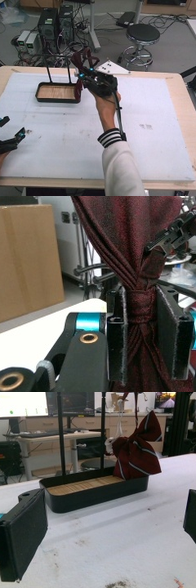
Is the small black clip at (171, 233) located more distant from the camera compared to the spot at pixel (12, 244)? Nope.
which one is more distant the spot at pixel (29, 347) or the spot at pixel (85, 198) The spot at pixel (29, 347).
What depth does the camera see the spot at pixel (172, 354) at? 0.082 meters.
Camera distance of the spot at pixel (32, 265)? 1.885 meters.
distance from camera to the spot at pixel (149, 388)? 0.106 meters.
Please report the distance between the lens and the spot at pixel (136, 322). 0.108 meters.
